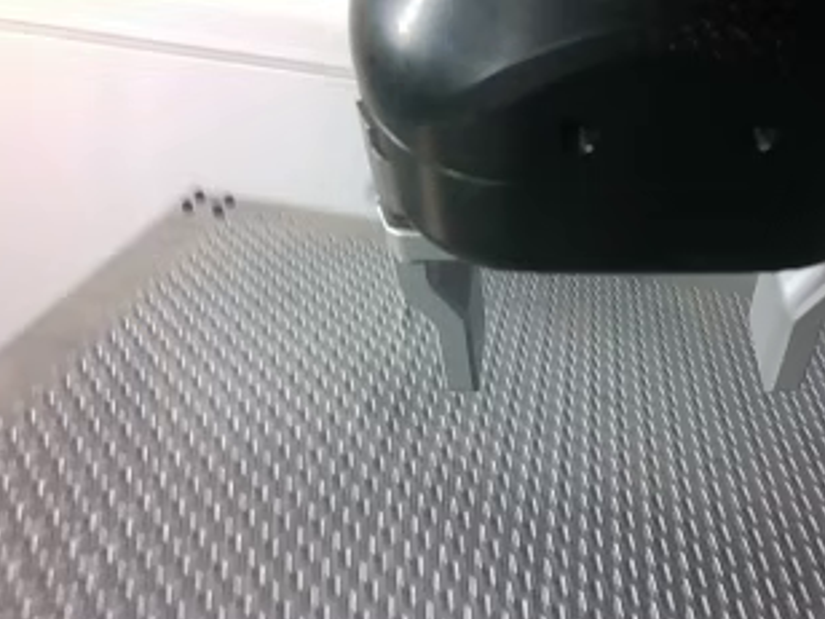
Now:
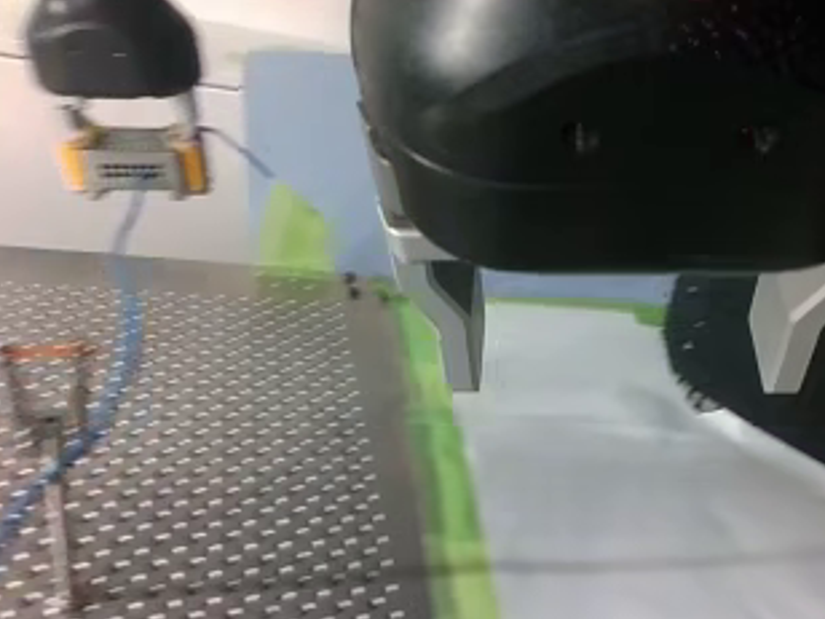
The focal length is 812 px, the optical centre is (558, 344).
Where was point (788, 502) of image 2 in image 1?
out of view
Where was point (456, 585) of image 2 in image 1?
out of view
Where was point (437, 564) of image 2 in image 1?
out of view
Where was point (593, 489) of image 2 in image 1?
out of view
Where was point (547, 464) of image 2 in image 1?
out of view
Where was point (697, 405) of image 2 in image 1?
out of view
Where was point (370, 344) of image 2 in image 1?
out of view
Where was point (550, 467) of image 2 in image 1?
out of view
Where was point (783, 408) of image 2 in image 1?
out of view
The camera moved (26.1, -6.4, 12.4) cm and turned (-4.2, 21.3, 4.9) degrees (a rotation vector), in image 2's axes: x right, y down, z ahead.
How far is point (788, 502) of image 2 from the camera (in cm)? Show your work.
Match in image 1: out of view, so can't triangulate
Depth by eye ≈ 70.1 cm
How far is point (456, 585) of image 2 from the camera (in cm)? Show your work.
Match in image 1: out of view, so can't triangulate
Depth by eye ≈ 51.5 cm
